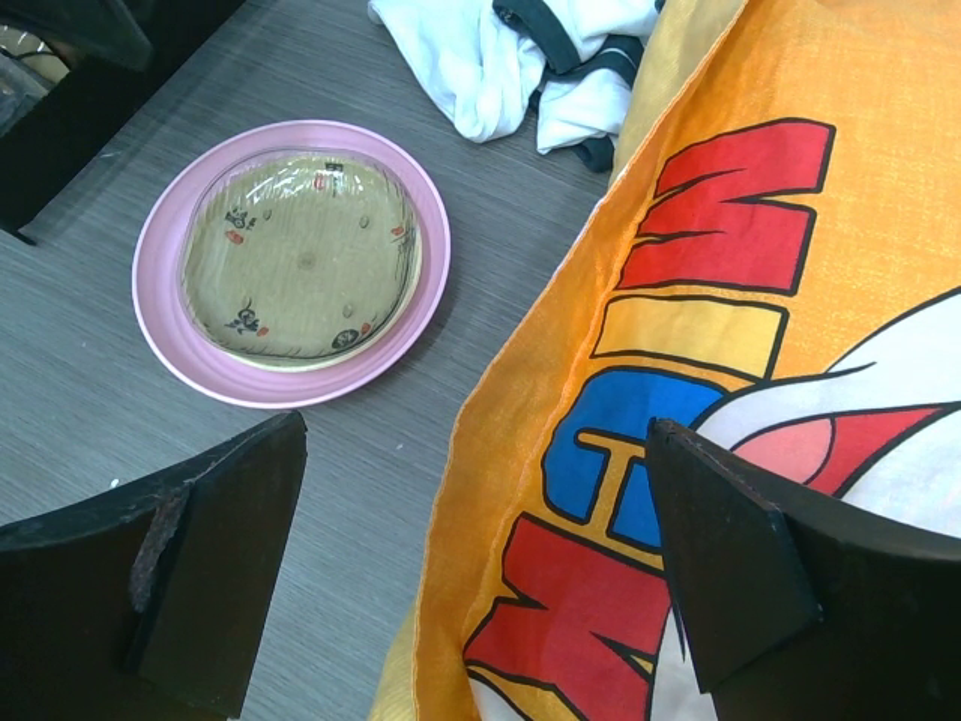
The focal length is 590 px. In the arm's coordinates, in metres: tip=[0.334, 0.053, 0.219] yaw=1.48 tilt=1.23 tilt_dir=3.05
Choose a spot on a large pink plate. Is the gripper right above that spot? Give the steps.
Large pink plate: pixel (231, 382)
Going straight down, the gripper lands at: (477, 472)
Error right in the picture ≈ -0.147 m
Error up in the picture ≈ 0.071 m
Picture right, in the arm's axes = (cos(yaw), sin(yaw)) = (cos(1.48), sin(1.48)) = (0.091, 0.996)
Picture up, in the arm's axes = (-sin(yaw), cos(yaw)) = (-0.996, 0.091)
Move = error right × picture right + error up × picture up = -0.147 × (0.091, 0.996) + 0.071 × (-0.996, 0.091) = (-0.084, -0.140) m
Goal = tip + move = (0.334, 0.053) + (-0.084, -0.140) = (0.250, -0.087) m
Length of the move = √((-0.084)² + (-0.140)²) = 0.163 m
Lined up (within 0.02 m)? 0.163 ≥ 0.02, so no
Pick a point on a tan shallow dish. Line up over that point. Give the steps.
Tan shallow dish: pixel (302, 256)
Going straight down, the gripper lands at: (477, 472)
Error right in the picture ≈ -0.117 m
Error up in the picture ≈ 0.160 m
Picture right, in the arm's axes = (cos(yaw), sin(yaw)) = (cos(1.48), sin(1.48)) = (0.091, 0.996)
Picture up, in the arm's axes = (-sin(yaw), cos(yaw)) = (-0.996, 0.091)
Move = error right × picture right + error up × picture up = -0.117 × (0.091, 0.996) + 0.160 × (-0.996, 0.091) = (-0.170, -0.102) m
Goal = tip + move = (0.334, 0.053) + (-0.170, -0.102) = (0.164, -0.049) m
Length of the move = √((-0.170)² + (-0.102)²) = 0.198 m
Lined up before the move (within 0.02 m)? 0.198 ≥ 0.02, so no
